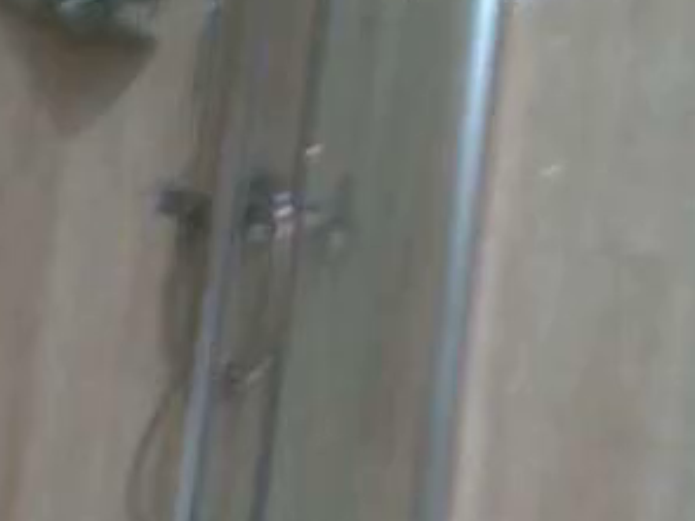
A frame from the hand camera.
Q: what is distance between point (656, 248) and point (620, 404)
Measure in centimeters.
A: 13 cm
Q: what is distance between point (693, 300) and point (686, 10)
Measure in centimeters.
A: 23 cm
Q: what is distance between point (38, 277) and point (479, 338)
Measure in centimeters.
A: 52 cm
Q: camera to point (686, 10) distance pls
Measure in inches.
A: 34 in
